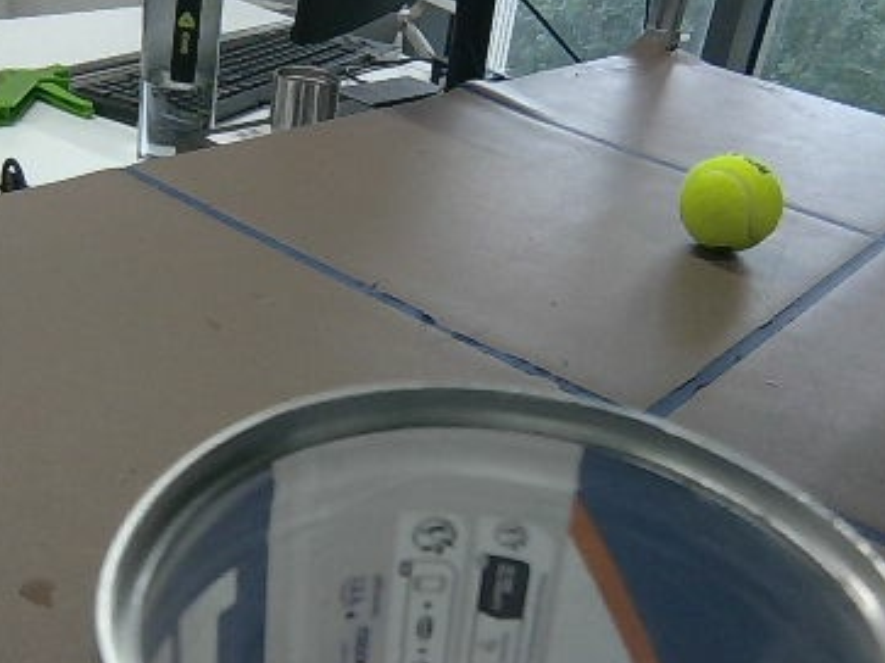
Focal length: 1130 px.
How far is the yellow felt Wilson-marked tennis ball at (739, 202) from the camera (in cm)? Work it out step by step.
Physical size ~ 6.5 cm
Endpoints: (681, 202), (783, 202)
Size in the image = 783 - 681 = 102 px
Distance = focal length * physical size / size in the image = 1130 * 6.5 / 102 = 72.0 cm
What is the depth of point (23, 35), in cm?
137.5
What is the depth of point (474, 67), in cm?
120.9
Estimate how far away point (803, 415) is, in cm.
58.8
